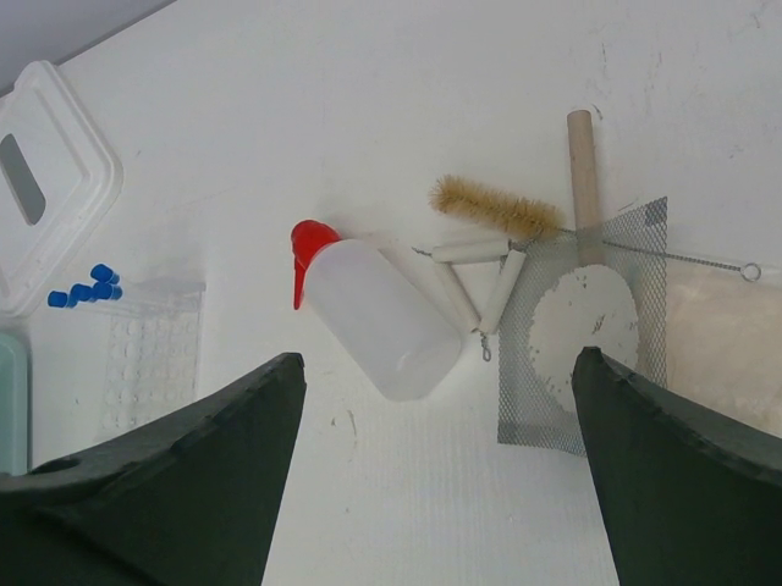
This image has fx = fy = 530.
Q: If the wooden handle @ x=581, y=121 and the white squeeze bottle @ x=394, y=332 swapped places, would the wooden handle end up farther right in the picture?
[A] yes
[B] no
A: B
Q: Does the wooden handle come after or before the image centre in a right-to-left scan?
[A] before
[B] after
A: A
